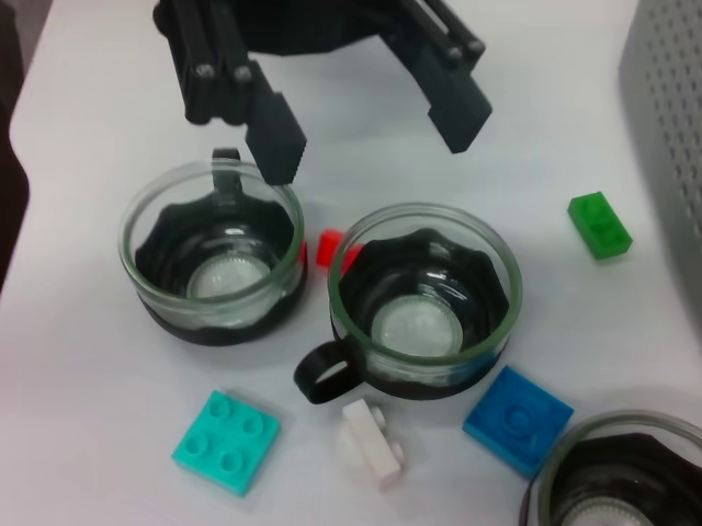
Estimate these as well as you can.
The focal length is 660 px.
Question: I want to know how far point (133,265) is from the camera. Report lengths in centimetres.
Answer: 26.2cm

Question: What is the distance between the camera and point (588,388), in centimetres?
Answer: 27.3cm

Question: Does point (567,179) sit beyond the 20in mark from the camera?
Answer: No

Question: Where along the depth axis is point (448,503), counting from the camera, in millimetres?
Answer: 249mm

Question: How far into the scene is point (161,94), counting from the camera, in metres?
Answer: 0.375m

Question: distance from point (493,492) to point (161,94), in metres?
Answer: 0.272m

